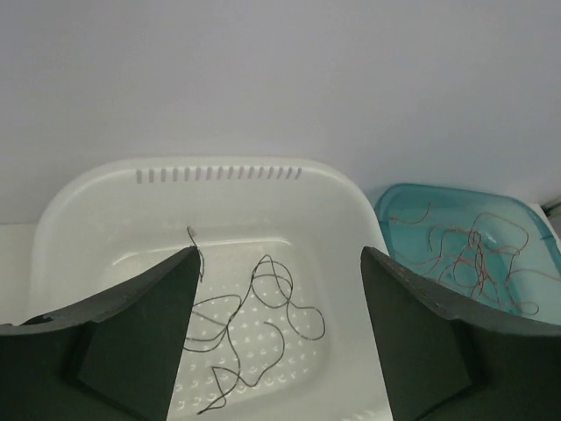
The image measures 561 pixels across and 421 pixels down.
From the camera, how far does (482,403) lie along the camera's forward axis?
0.06m

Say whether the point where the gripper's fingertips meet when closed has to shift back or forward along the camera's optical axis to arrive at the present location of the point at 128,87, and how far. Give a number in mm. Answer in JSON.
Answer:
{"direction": "forward", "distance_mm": 125}

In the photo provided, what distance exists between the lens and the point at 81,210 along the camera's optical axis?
1.043 ft

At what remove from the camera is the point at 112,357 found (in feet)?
0.25

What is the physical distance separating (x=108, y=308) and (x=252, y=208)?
35.6cm

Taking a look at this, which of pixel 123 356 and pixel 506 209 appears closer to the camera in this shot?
pixel 123 356

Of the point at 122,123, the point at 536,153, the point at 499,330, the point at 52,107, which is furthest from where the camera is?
the point at 536,153

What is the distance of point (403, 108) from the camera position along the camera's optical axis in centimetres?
37.5

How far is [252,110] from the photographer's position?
32.9cm

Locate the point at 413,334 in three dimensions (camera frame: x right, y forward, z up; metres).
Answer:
(0.035, 0.092, -0.032)

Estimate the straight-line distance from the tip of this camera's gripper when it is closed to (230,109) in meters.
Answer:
0.21

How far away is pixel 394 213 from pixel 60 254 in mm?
472

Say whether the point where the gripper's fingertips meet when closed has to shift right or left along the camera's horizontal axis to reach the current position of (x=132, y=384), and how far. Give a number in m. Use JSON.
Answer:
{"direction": "left", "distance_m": 0.036}

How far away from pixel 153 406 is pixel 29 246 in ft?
1.34

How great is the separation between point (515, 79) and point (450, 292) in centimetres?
38.6

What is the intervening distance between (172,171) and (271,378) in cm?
27.3

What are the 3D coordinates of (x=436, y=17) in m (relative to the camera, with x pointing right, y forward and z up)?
(0.127, 0.279, 0.163)

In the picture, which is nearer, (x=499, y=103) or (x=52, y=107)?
(x=52, y=107)

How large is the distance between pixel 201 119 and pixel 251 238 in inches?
8.07

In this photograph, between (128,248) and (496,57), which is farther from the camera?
(128,248)

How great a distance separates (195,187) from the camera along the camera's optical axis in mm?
380

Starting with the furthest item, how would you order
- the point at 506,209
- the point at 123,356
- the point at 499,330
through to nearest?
the point at 506,209
the point at 123,356
the point at 499,330

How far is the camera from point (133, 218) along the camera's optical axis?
15.01 inches

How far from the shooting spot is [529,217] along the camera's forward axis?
2.050 feet

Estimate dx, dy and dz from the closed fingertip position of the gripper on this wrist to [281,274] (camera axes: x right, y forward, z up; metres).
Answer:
(0.000, 0.334, -0.064)

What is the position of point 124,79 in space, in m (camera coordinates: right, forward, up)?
(-0.124, 0.268, 0.107)

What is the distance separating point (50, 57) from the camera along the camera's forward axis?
0.24 m
